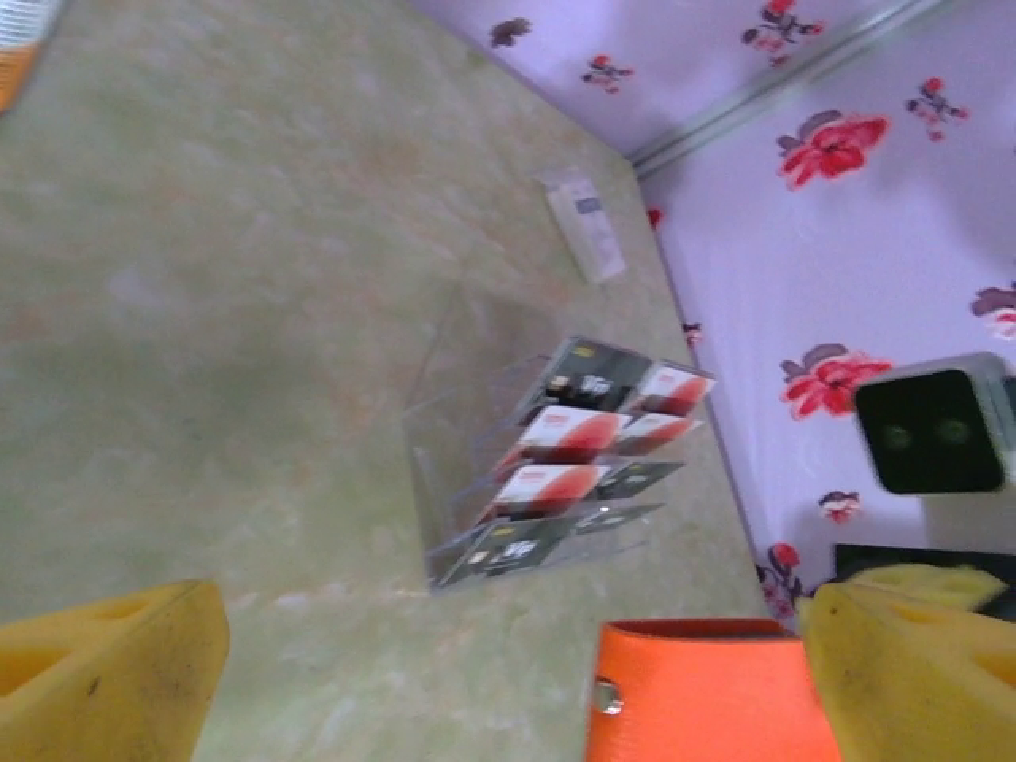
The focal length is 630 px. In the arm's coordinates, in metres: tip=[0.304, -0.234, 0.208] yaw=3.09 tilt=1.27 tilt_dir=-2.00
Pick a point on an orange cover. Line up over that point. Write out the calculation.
Orange cover: at (715, 689)
Spot straight below the gripper: (63, 678)
Gap right in the image: about 0.070 m
Gap up in the image: about -0.008 m
Image right, in the arm's axes = (cos(yaw), sin(yaw)) = (cos(3.09), sin(3.09)) = (-0.999, 0.052)
Image up, in the arm's axes = (-sin(yaw), cos(yaw)) = (-0.052, -0.999)
Move = gap right * image right + gap up * image up = 0.070 * (-0.999, 0.052) + (-0.008) * (-0.052, -0.999) = (-0.070, 0.012) m
Goal = tip + move = (0.304, -0.234) + (-0.070, 0.012) = (0.234, -0.222) m
Length of the move = sqrt((-0.070)^2 + 0.012^2) = 0.071 m
Lined up before the move (within 0.02 m)? 0.071 >= 0.02, so no
